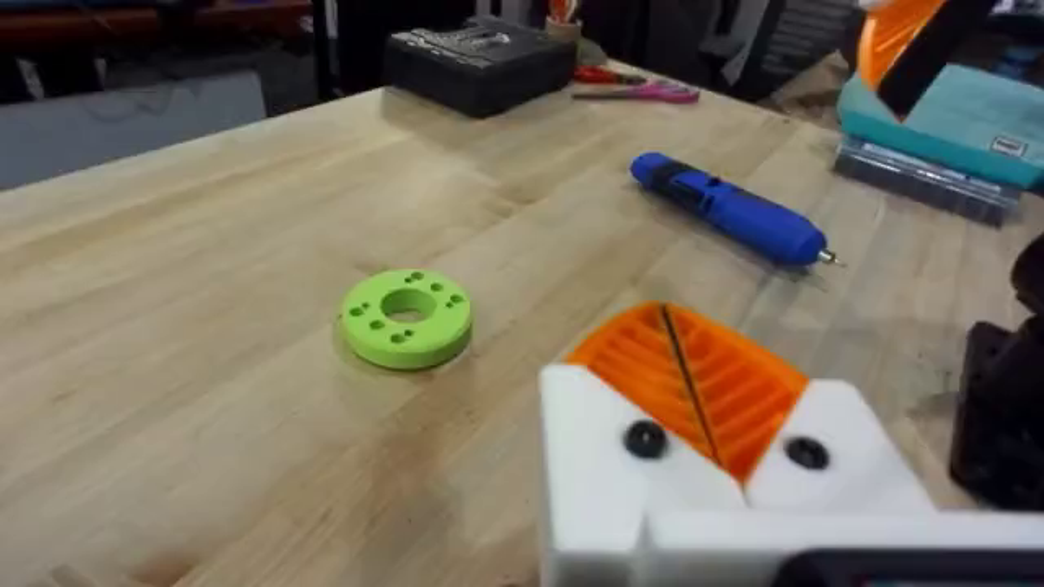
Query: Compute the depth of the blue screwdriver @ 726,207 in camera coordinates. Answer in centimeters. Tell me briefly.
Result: The camera sees the blue screwdriver @ 726,207 at a depth of 55.0 centimeters.
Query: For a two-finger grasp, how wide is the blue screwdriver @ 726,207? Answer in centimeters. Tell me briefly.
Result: The blue screwdriver @ 726,207 is roughly 4.3 centimeters across.
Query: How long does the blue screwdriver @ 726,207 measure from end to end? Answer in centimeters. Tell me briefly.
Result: The maximum extent of the blue screwdriver @ 726,207 is roughly 21.2 centimeters.
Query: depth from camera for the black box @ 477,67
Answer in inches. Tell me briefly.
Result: In camera coordinates, the black box @ 477,67 has a depth of 27.5 inches.
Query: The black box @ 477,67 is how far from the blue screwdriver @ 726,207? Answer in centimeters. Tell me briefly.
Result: Between the blue screwdriver @ 726,207 and the black box @ 477,67, the distance is 34.1 centimeters.
